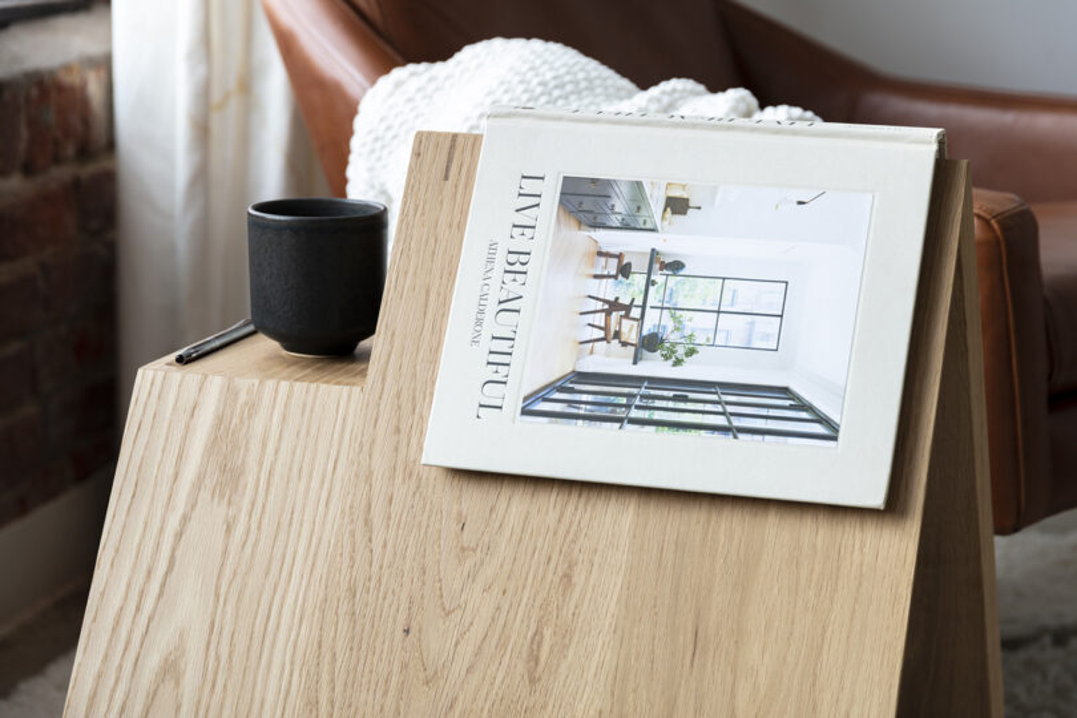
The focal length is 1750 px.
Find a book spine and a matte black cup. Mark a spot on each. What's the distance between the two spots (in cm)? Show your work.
Book spine: at (730, 126), depth ≈ 107.6 cm
Matte black cup: at (317, 271), depth ≈ 118.3 cm
Difference in the image plane ≈ 28.0 cm
Depth difference = 118.3 − 107.6 = 10.7 cm
Total distance = √(difference in the image plane² + depth difference²) = √(28.0² + 10.7²) = 30.0 cm
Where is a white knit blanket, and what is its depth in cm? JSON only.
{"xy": [507, 85], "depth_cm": 141.2}
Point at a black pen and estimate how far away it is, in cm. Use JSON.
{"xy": [216, 342], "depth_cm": 120.3}
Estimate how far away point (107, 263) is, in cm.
173.9
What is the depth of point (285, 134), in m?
1.81
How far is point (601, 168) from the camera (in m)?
1.08
